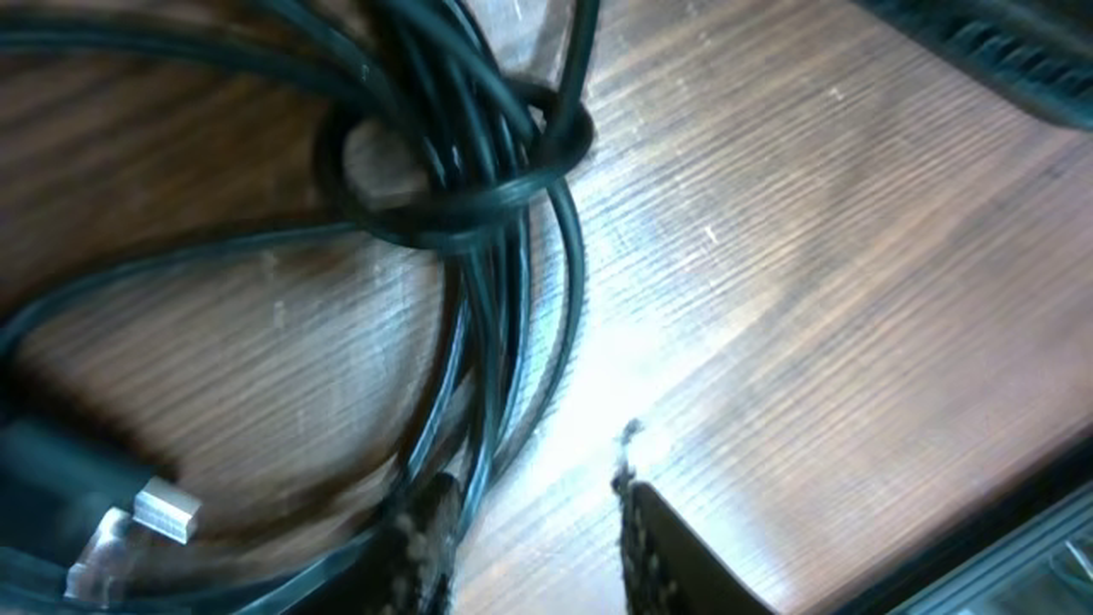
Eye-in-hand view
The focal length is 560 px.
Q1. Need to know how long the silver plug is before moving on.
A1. I'd guess 1.4 cm.

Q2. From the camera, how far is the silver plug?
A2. That's 11.4 cm.

